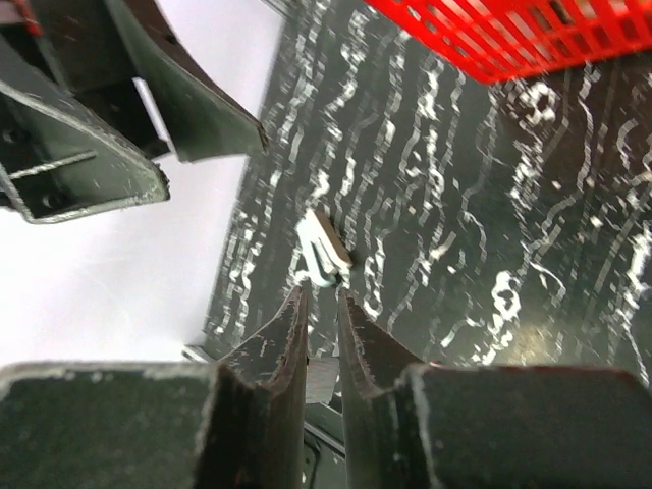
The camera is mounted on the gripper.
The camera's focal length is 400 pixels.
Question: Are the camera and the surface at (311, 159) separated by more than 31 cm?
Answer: Yes.

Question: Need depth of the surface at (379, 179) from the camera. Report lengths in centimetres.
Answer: 52 cm.

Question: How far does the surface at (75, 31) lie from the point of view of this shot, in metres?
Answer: 0.20 m.

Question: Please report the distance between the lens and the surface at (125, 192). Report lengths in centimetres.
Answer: 16 cm.

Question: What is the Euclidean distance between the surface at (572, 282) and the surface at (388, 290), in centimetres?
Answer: 19 cm.

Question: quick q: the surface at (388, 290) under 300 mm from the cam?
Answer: No.

